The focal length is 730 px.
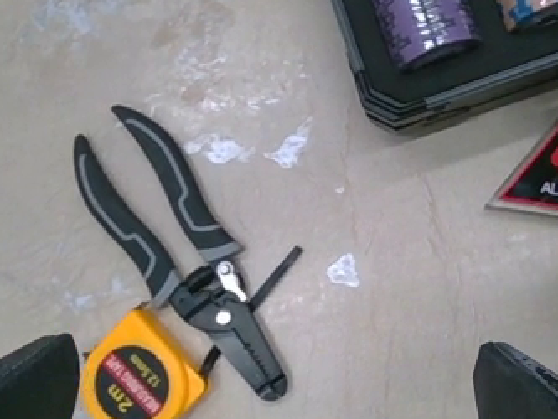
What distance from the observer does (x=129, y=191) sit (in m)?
0.40

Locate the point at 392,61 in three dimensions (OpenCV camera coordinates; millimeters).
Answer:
(51, -66, 321)

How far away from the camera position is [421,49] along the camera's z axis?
1.008 ft

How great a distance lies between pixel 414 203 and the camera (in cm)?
36.8

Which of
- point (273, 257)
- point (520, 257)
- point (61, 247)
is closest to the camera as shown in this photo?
point (520, 257)

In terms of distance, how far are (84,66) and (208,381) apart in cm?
18.8

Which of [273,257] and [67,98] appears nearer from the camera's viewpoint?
[273,257]

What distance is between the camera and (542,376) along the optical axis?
0.372 ft

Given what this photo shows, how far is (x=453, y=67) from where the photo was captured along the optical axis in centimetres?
31.8

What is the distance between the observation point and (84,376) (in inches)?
14.73

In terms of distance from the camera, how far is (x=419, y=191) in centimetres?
36.8

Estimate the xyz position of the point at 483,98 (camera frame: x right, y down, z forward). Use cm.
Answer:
(9.5, -5.2, 33.4)

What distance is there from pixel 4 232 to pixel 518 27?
11.53 inches

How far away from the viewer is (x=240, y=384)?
0.38 meters

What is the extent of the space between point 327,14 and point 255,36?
40 millimetres

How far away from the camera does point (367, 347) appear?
1.200 feet

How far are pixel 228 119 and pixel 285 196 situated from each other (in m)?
0.05

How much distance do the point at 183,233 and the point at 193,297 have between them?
35mm

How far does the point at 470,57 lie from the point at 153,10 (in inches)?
7.23

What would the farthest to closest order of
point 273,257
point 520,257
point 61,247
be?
point 61,247
point 273,257
point 520,257

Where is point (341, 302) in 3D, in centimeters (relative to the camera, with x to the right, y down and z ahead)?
(3.2, 4.8, 37.1)

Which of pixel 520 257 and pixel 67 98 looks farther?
pixel 67 98

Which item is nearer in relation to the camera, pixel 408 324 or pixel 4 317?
pixel 408 324
